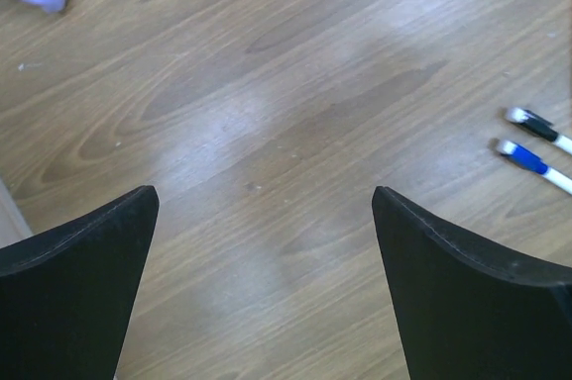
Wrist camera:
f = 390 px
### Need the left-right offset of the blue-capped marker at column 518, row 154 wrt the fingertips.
18.4 cm right

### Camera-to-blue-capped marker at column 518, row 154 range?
around 28.6 cm

